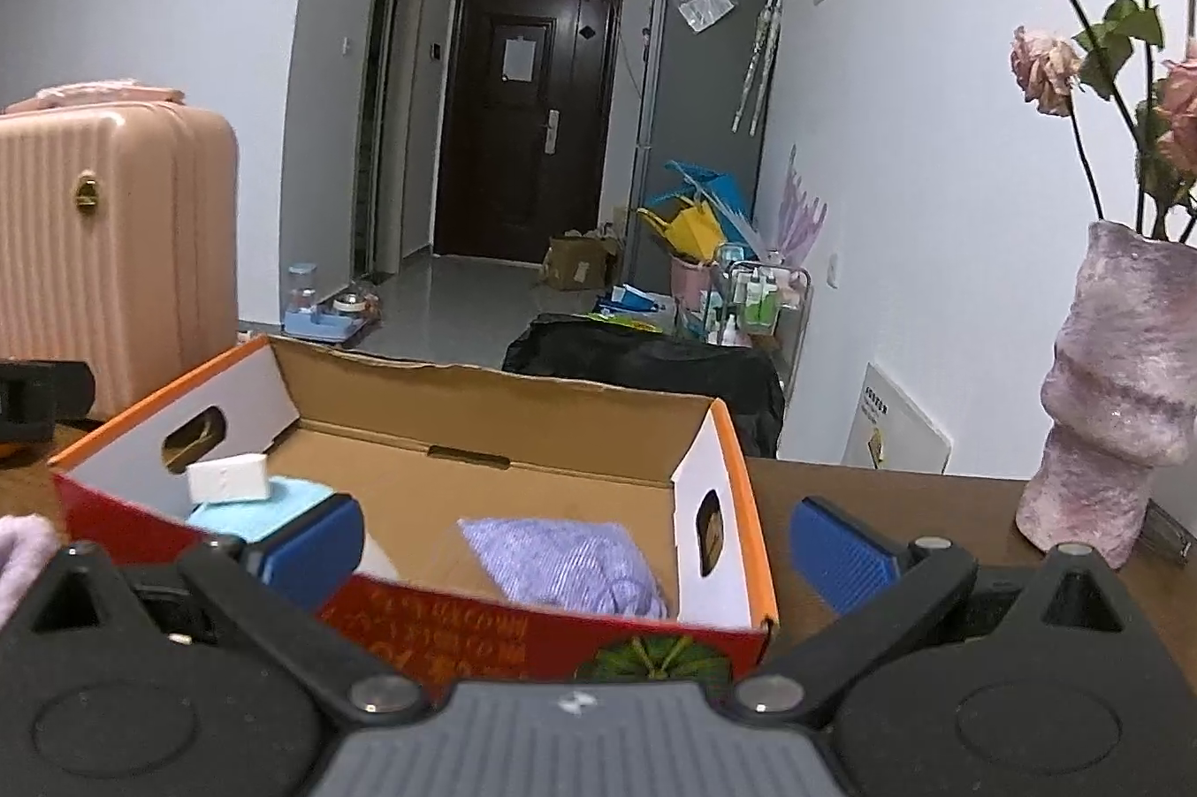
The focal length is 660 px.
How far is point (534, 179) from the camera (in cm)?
463.4
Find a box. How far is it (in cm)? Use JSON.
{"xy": [433, 448], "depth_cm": 46.2}
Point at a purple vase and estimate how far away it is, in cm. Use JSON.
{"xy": [1125, 384], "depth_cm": 32.0}
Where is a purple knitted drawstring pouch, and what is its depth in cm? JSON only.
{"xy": [585, 567], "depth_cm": 28.4}
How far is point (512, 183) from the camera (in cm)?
464.6
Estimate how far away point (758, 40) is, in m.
2.616
